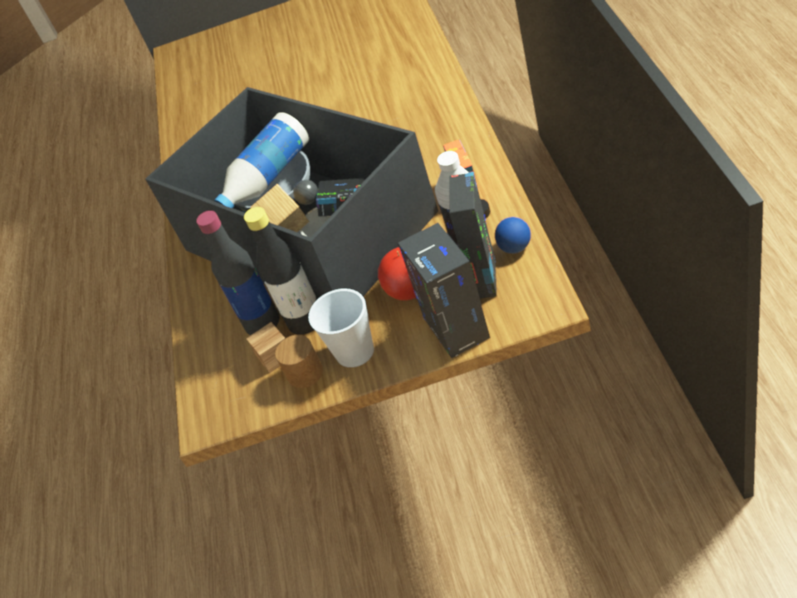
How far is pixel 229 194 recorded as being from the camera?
1.564m

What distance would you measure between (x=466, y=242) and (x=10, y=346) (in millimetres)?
1733

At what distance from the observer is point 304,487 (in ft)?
6.860

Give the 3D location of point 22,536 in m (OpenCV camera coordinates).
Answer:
(-0.852, 0.540, 2.192)

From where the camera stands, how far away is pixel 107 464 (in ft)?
7.462

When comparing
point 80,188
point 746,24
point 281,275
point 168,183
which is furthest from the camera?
point 80,188

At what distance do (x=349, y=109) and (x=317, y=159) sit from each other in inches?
8.07

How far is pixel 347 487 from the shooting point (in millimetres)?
2065

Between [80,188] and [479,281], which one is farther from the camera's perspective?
[80,188]

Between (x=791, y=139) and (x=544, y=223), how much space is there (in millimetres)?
656

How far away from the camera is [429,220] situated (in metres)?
1.612

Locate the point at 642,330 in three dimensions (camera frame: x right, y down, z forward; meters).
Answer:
(0.542, 0.071, 2.150)

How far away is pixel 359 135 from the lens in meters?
1.595

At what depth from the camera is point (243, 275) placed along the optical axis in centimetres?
144.1

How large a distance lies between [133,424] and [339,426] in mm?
533

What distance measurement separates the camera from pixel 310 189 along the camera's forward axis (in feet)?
5.041

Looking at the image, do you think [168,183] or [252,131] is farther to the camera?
[252,131]
